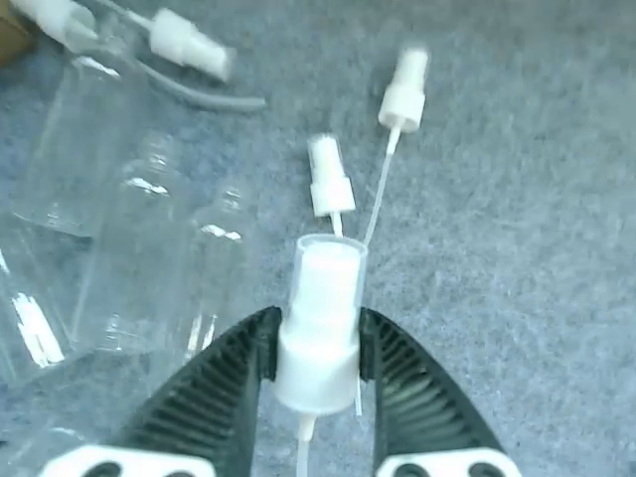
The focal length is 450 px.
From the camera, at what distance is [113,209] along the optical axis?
0.255 meters

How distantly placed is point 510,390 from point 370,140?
0.163m

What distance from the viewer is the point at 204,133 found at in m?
0.255

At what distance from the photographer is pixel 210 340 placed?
0.837 ft

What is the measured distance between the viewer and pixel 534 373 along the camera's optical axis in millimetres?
257

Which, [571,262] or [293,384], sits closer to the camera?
[293,384]

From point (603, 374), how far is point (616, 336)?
2.3 centimetres

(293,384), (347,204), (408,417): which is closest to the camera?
(408,417)

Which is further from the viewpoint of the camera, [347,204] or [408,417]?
[347,204]

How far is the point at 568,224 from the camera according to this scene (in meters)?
0.258

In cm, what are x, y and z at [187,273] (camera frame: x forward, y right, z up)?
(25.5, -8.1, -2.0)

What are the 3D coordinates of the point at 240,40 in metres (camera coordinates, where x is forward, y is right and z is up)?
(0.254, -0.050, 0.112)

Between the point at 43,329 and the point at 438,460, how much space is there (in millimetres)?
256

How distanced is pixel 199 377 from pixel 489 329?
20.2cm

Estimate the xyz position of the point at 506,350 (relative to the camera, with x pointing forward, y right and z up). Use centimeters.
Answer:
(25.7, 10.1, -6.4)

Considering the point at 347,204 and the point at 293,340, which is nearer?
the point at 293,340

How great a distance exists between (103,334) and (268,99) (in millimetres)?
163

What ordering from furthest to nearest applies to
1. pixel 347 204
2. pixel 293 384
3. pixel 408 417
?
pixel 347 204
pixel 293 384
pixel 408 417

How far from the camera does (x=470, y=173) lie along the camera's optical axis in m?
0.257

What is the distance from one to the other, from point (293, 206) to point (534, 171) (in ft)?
0.456

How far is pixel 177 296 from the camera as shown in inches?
10.04

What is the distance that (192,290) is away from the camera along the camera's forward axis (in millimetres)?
255

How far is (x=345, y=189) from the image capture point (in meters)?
0.237
